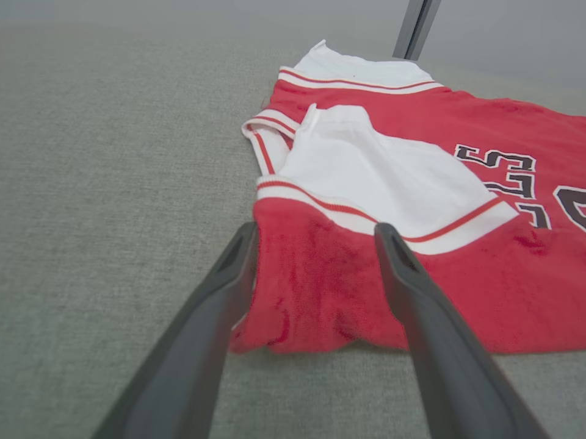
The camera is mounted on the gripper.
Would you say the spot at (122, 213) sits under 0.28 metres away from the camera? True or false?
true
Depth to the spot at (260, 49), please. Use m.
0.335
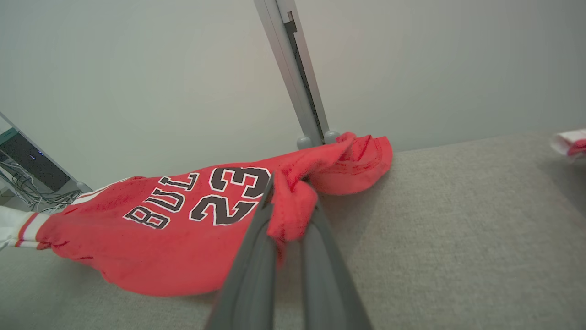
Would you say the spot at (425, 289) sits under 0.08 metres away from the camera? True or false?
false
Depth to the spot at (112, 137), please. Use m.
0.694
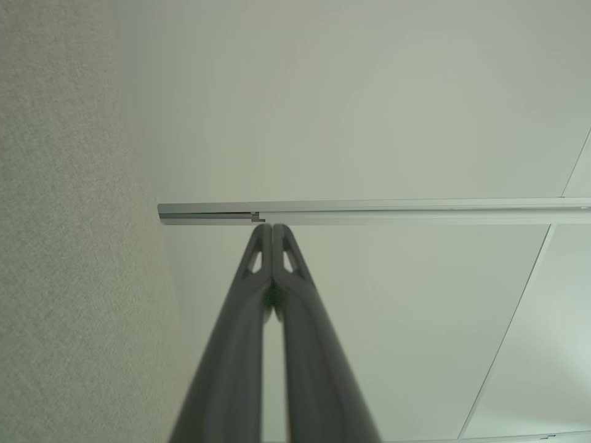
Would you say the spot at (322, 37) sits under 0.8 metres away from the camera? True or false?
true
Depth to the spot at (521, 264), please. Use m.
0.898
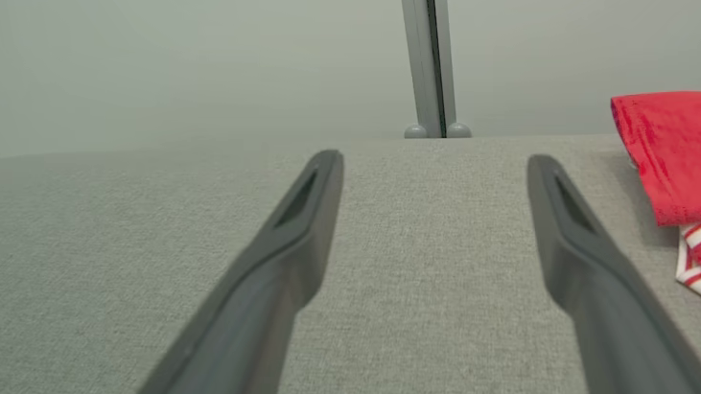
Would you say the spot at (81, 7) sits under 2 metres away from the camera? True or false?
true
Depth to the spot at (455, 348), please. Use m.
0.244
